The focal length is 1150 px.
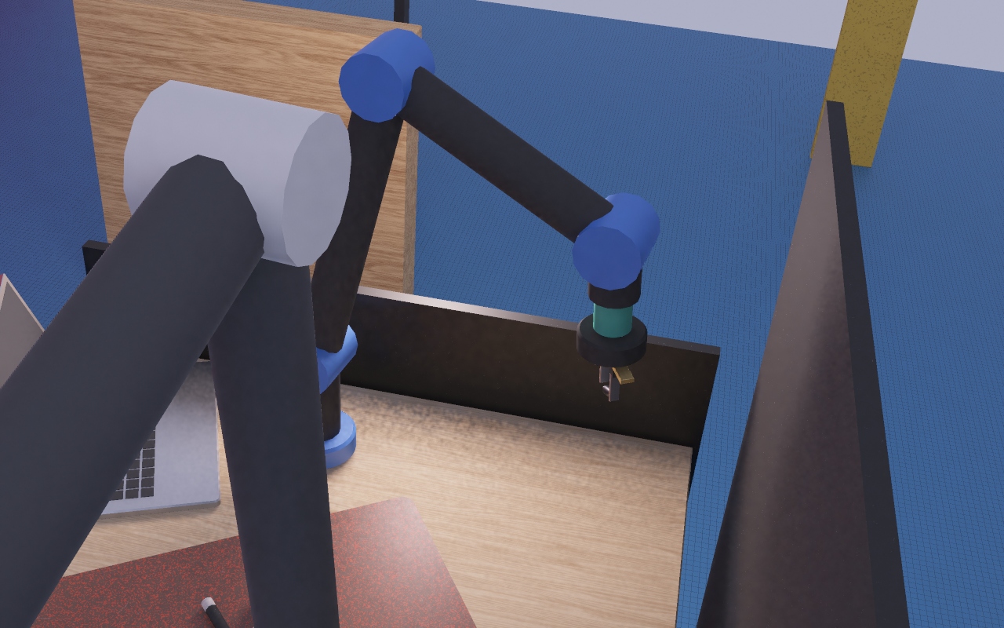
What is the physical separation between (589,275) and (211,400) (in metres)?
0.68

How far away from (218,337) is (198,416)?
855 mm

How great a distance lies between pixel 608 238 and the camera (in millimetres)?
1208

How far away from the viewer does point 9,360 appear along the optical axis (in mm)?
1480

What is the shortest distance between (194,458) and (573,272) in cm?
211.6

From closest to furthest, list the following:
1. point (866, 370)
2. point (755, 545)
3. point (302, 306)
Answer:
point (302, 306), point (866, 370), point (755, 545)

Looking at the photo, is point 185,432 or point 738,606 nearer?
point 738,606

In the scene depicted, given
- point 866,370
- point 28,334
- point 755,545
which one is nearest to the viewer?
point 866,370

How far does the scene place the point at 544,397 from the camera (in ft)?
5.46

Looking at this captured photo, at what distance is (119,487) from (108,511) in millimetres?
42

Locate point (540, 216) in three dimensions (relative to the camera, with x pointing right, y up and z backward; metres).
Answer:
(0.041, 0.106, -1.247)

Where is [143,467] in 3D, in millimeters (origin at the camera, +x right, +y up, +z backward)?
(-476, -204, -1523)

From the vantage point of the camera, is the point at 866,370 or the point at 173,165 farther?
the point at 866,370

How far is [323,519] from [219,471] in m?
0.62

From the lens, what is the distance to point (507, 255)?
11.794 ft

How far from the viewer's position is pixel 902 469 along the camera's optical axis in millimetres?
2882

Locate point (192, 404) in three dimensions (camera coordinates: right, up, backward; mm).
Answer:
(-442, -129, -1637)

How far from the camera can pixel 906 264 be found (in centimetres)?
372.4

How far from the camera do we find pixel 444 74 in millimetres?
4736

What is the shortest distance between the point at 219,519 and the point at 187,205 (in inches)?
34.67

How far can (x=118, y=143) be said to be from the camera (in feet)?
9.51

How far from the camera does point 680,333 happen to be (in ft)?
10.85

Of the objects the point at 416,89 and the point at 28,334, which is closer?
the point at 416,89
